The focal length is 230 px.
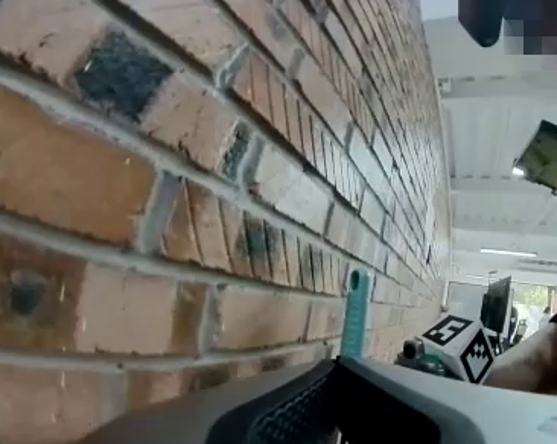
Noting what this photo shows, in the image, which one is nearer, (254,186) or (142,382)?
(142,382)

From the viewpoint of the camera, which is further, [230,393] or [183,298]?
[183,298]

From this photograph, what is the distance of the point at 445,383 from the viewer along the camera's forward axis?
0.056 meters

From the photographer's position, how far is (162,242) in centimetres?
13.4

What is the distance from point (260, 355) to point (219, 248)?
105 mm

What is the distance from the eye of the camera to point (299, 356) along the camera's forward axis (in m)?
0.230

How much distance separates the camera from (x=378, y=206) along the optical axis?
389 millimetres

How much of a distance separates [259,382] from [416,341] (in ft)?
0.797

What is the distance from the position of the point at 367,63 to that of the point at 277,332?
0.431 m

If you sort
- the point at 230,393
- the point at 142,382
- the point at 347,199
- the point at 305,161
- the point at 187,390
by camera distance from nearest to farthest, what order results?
the point at 230,393, the point at 142,382, the point at 187,390, the point at 305,161, the point at 347,199

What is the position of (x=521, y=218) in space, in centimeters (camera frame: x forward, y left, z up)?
(257.7, -408.7, 16.2)

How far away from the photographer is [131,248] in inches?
4.77

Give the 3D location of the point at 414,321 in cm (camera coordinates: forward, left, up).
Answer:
(82.3, -57.8, -43.8)

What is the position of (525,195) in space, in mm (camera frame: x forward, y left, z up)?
(2000, -3287, 457)

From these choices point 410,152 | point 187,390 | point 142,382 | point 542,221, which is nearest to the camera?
point 142,382

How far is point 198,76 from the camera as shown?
0.143 m

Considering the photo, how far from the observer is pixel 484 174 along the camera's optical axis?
87.86 inches

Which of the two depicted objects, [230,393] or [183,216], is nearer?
[230,393]

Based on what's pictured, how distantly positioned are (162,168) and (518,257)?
6243mm

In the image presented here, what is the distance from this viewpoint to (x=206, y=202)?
155 mm

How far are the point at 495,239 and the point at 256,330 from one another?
540.1cm

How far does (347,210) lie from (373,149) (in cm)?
14.2

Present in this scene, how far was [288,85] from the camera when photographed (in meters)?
0.205
